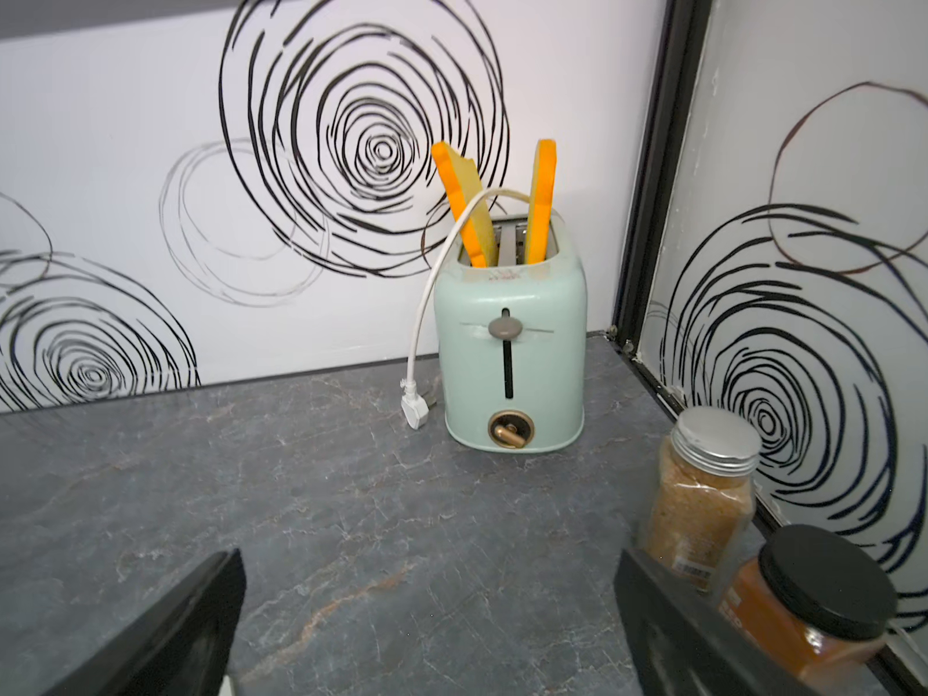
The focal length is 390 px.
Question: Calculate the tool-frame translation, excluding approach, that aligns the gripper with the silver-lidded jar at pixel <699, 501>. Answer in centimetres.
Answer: right: 15.8cm; down: 9.2cm

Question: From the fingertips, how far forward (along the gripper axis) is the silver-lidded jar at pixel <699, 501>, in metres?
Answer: about 0.107m

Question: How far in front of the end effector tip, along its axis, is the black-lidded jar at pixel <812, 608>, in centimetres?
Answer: about 4.1cm

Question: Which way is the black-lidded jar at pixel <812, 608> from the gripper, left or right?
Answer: right

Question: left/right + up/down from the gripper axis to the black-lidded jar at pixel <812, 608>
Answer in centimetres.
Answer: right: 16.2cm; down: 8.0cm

